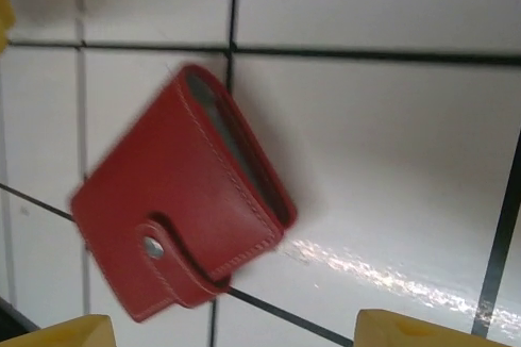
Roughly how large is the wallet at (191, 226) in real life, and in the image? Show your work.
True size ≈ 7.7 cm
Edges: (132, 125), (228, 289)
Apparent size = √((228 − 132)² + (289 − 125)²) = 190 px
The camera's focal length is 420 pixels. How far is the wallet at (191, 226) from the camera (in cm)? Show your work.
Distance = focal length × true size / apparent size = 420 × 7.7 / 190 = 17.0 cm
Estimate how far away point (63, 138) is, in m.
0.245
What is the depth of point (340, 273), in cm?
14.9
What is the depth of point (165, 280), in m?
0.174
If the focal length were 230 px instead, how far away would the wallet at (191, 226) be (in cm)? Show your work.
Distance = focal length × true size / apparent size = 230 × 7.7 / 190 = 9.3 cm
